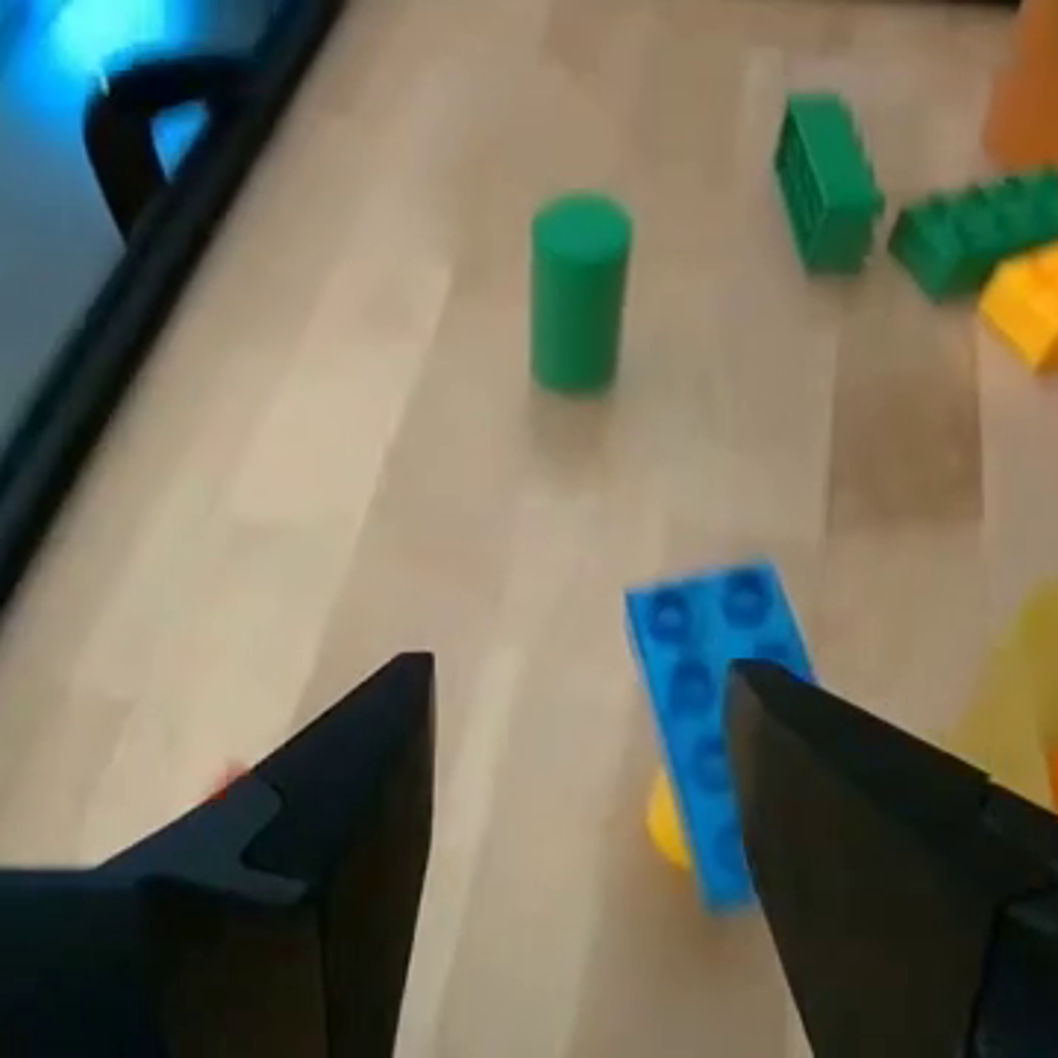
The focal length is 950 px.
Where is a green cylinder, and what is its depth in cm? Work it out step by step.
Pixel: (583, 289)
Endpoints: (576, 395), (583, 192)
Apparent span = sqrt((583 - 576)^2 + (395 - 192)^2) = 203 px
True span: about 6.7 cm
Distance from the camera = focal length * true span / apparent span = 950 * 6.7 / 203 = 31.4 cm
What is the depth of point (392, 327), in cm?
35.1
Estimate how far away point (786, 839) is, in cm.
8.8
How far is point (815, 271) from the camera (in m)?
0.35
